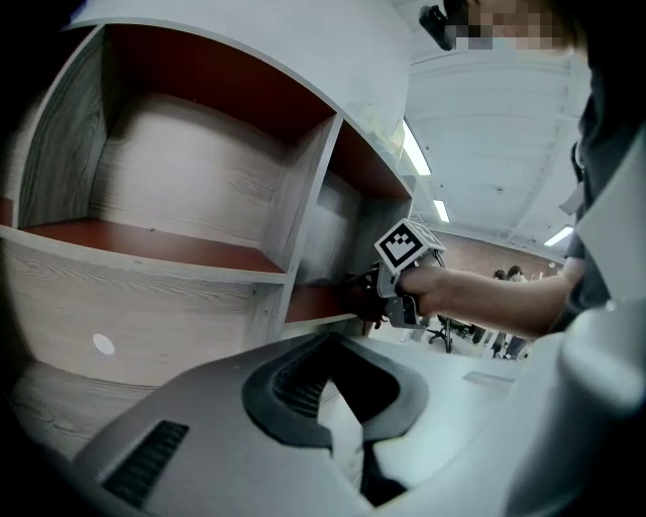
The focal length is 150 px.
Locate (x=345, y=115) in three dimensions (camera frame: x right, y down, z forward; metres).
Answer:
(0.026, -0.182, 0.153)

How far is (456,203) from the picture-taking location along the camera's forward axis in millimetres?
2894

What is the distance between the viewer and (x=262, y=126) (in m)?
0.196

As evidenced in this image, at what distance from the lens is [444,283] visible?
16.9 centimetres

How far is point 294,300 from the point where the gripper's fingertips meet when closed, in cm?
16.0

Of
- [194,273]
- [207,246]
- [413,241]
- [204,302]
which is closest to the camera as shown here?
[194,273]

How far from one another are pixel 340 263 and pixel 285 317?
0.253 metres

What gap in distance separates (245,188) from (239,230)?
7.1 centimetres

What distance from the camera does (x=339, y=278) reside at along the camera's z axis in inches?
16.61

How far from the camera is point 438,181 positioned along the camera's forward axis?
251.1 centimetres

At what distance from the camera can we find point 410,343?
2084 millimetres

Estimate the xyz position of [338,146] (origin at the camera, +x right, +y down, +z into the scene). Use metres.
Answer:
(0.022, -0.182, 0.218)

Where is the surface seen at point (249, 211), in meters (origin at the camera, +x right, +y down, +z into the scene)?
(-0.128, -0.078, 0.237)

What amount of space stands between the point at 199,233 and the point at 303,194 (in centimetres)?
17.6

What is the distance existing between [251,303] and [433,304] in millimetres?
290

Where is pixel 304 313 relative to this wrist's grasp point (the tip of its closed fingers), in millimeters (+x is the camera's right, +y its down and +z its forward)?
(-40, 32, 113)

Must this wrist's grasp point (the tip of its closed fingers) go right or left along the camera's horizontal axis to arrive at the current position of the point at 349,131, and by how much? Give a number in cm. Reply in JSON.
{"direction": "right", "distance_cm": 2.6}

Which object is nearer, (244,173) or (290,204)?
(290,204)

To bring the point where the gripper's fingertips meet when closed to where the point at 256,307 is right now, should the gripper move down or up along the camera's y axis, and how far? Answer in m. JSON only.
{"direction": "down", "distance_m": 0.028}

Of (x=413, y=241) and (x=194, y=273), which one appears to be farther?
(x=413, y=241)

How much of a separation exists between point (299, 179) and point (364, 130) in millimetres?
127

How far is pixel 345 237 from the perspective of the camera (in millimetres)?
397

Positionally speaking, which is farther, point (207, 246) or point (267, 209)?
point (267, 209)

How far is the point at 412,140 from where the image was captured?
1.403 metres

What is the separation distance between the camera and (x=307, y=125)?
0.181 meters

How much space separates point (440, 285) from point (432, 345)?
2.953 metres

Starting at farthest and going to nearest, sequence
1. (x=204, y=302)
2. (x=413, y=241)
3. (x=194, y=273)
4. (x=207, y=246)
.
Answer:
(x=204, y=302)
(x=413, y=241)
(x=207, y=246)
(x=194, y=273)
